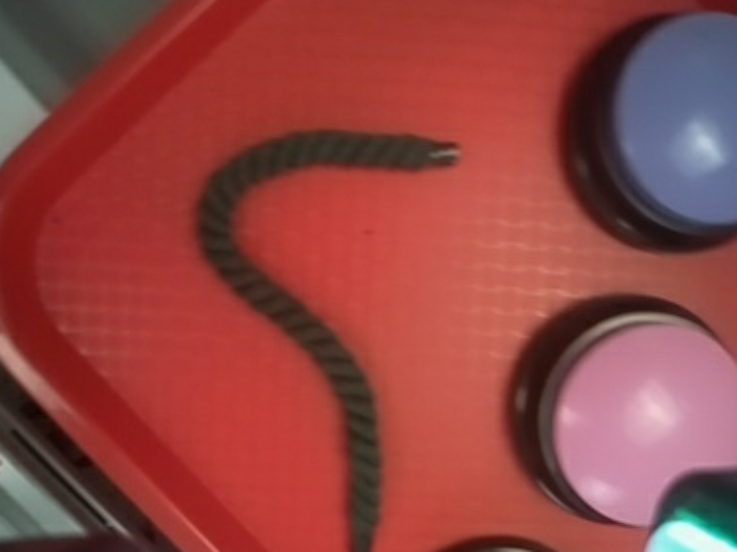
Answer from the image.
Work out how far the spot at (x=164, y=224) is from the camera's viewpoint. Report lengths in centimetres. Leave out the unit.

24.0

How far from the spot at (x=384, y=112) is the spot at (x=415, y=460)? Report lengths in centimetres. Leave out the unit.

12.9

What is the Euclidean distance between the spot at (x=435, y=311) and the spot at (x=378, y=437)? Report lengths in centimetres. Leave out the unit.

5.2

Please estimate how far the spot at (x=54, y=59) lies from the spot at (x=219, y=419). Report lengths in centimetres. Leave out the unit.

14.2

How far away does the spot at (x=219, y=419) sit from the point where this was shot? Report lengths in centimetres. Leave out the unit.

23.9

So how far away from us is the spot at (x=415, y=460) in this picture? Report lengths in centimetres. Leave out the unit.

23.9

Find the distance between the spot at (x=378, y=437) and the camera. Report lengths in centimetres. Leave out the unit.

23.9

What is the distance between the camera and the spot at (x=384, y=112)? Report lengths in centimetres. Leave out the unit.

24.1

